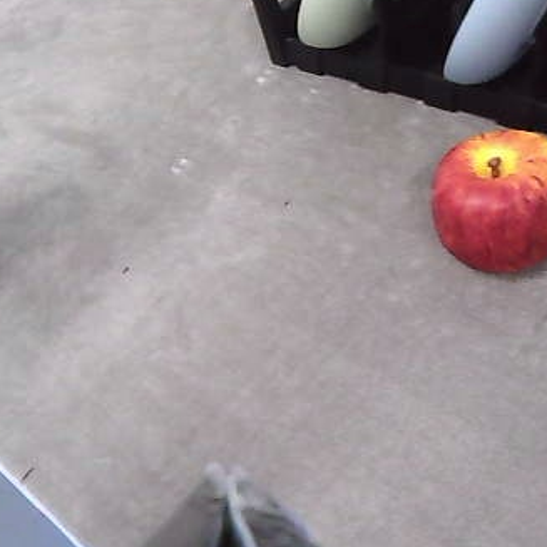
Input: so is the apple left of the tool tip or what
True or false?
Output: false
